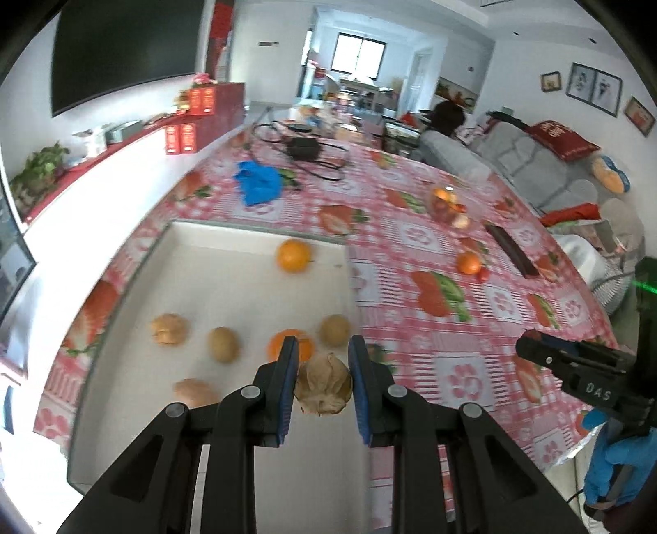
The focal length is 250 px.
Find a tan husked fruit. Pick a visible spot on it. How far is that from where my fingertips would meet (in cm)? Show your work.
Where the fingertips would meet: at (321, 345), depth ≈ 13.1 cm
Tan husked fruit: at (334, 329), depth ≈ 20.9 cm
Forward = object depth − fingertip depth = 20.9 − 13.1 = 7.8 cm
Right of the fingertips ≈ 1.0 cm
Down from the fingertips ≈ 0.6 cm
Straight-line distance = √(forward² + right² + down²) = √(7.8² + 1.0² + 0.6²) = 7.9 cm
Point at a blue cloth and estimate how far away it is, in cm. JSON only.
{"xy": [261, 184], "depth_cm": 38.1}
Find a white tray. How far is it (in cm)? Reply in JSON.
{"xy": [217, 275], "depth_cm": 24.8}
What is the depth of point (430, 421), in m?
0.062
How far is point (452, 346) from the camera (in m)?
0.244
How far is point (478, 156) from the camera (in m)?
1.816
